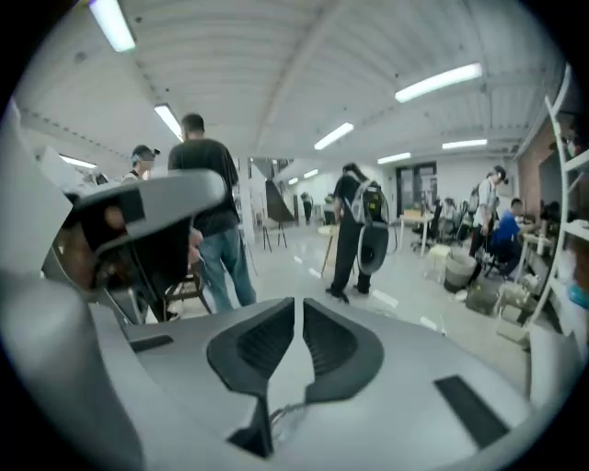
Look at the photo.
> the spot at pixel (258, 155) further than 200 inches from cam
no
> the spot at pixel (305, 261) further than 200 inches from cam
no
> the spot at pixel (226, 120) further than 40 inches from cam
yes
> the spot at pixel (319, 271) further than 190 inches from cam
no
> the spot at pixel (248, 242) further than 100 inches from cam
yes
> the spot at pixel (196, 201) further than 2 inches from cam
yes
